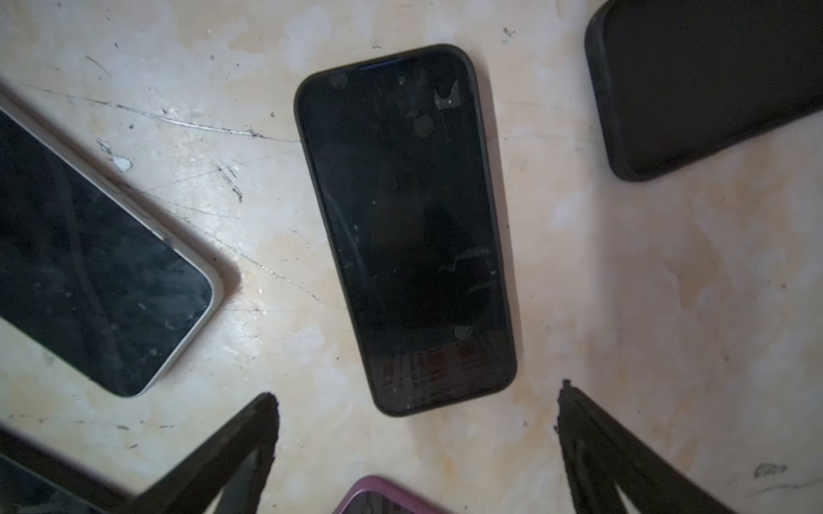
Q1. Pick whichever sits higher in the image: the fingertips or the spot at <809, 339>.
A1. The spot at <809, 339>.

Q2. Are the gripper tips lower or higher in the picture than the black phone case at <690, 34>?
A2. Lower.

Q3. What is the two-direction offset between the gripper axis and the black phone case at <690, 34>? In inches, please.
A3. Right 4.8 in; up 4.3 in.

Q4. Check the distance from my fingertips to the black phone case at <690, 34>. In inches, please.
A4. 7.4 in.

